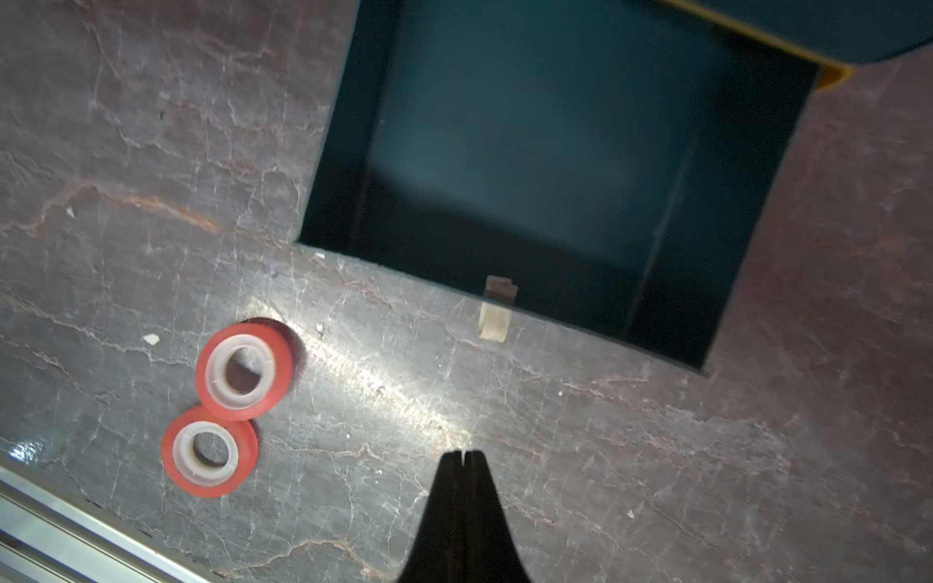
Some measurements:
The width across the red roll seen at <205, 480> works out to 0.056 m.
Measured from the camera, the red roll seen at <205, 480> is 0.205 m away.
